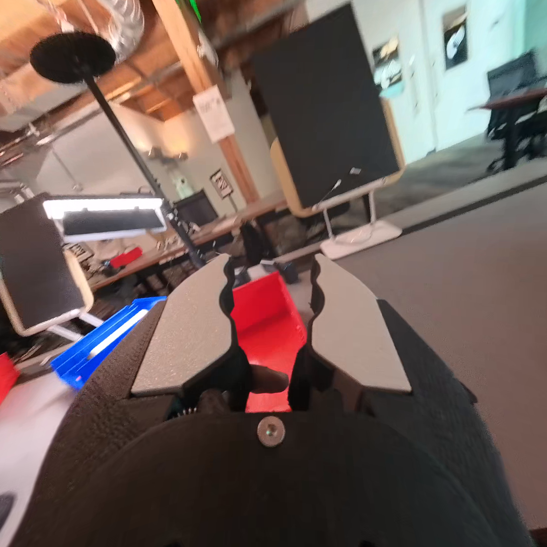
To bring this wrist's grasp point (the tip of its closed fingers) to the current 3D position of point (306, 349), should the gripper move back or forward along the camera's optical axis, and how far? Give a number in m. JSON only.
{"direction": "back", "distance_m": 0.070}

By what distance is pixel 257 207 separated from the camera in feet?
6.745

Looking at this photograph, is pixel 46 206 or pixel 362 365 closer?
pixel 362 365

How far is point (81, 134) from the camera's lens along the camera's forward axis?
13.760ft

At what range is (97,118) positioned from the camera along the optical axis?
410.3 cm

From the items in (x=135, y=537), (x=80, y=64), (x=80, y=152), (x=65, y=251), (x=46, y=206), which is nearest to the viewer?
(x=135, y=537)

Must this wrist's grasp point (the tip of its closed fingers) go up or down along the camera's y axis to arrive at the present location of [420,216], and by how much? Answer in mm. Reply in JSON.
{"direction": "up", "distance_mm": 167}

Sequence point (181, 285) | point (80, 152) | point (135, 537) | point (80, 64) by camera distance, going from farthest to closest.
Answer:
point (80, 152) > point (80, 64) > point (181, 285) > point (135, 537)

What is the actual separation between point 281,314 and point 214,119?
2703 millimetres

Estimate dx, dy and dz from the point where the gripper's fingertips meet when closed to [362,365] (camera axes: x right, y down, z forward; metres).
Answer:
(0.027, 0.037, -0.077)

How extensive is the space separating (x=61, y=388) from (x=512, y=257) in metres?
1.195

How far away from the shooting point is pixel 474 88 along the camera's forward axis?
4053 millimetres

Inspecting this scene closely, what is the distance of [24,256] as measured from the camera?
0.835 meters

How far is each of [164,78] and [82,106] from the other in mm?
1848

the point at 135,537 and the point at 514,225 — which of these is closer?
the point at 135,537

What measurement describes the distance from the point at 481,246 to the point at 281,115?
58.6 cm

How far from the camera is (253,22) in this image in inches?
133.84

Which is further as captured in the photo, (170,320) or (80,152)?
(80,152)

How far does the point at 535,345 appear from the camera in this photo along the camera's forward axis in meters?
0.289

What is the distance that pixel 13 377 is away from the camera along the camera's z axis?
893 mm

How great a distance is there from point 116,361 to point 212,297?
3.7 cm

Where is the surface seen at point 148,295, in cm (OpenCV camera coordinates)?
(-145.6, 25.7, 266.9)

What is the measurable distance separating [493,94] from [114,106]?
18.223 ft

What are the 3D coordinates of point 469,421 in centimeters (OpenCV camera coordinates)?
(4.7, 3.5, 5.4)

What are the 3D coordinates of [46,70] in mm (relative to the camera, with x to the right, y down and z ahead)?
(-1183, -1055, 1193)

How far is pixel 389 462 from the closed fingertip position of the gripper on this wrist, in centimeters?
11.2

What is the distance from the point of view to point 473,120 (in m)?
4.251
